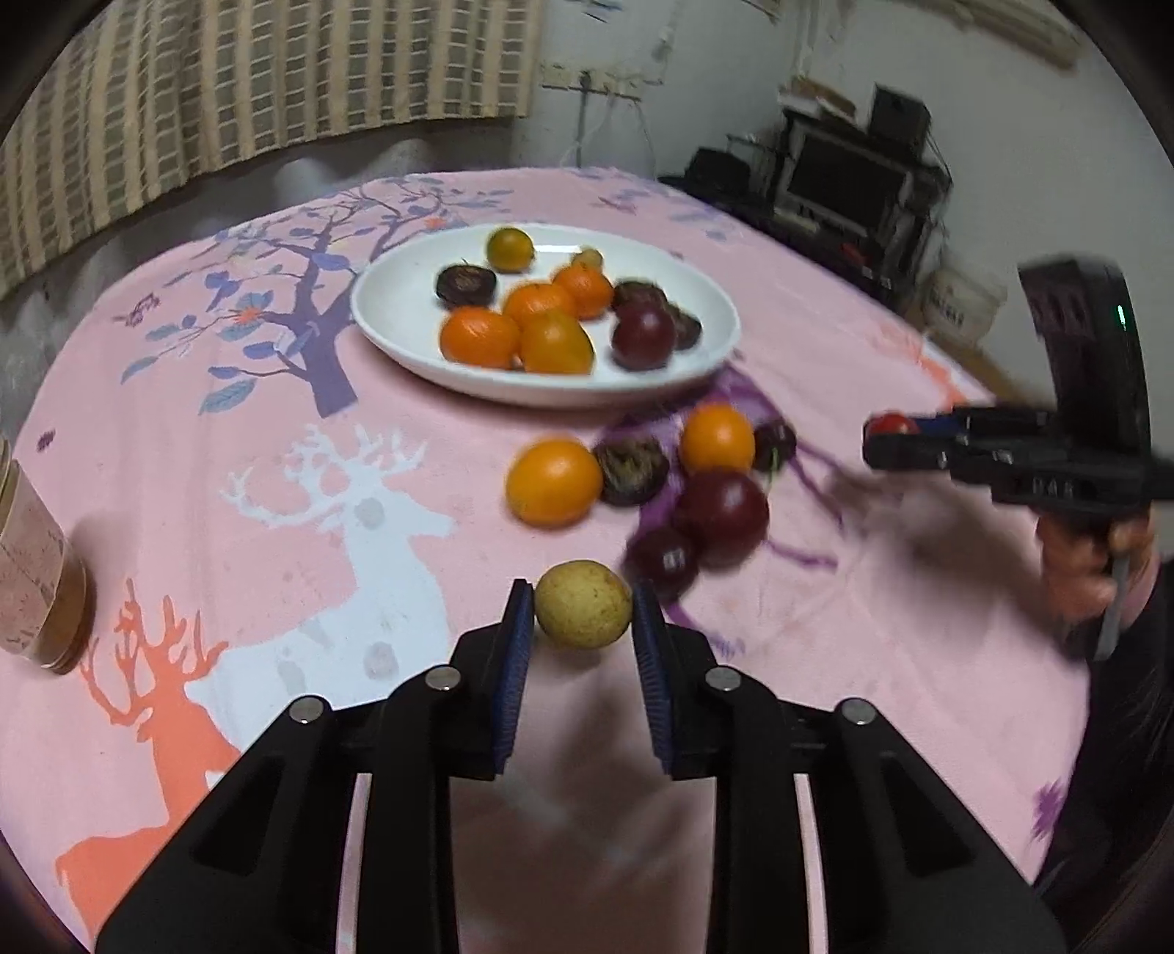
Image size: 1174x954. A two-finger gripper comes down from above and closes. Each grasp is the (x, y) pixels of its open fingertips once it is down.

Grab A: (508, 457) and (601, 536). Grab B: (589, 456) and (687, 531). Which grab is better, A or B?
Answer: A

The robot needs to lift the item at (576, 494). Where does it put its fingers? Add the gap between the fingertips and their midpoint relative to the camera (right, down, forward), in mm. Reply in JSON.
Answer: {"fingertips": [[504, 467], [608, 520]], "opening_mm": 50, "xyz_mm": [-11, 4, 187]}

